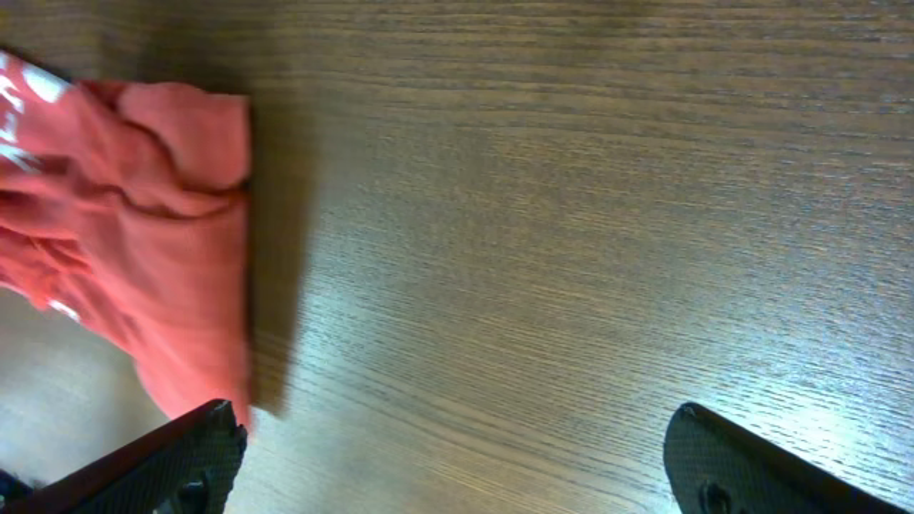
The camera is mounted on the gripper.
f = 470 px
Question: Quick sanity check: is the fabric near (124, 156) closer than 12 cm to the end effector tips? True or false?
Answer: False

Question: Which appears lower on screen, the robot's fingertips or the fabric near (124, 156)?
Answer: The robot's fingertips

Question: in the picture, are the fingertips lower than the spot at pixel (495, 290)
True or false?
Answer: True

